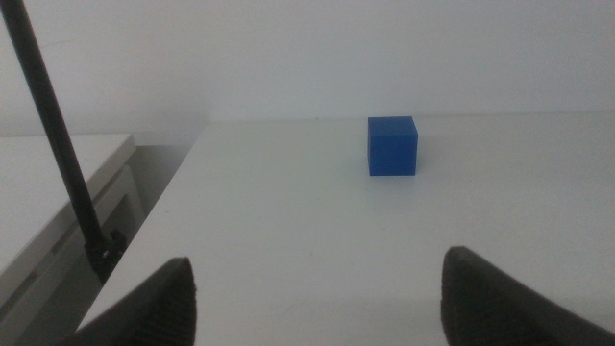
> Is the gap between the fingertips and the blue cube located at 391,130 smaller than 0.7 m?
yep
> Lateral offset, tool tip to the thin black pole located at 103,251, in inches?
Close to 8.8 in to the left.
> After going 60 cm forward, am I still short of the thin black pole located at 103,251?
nope
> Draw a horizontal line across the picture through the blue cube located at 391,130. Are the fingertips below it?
Yep.
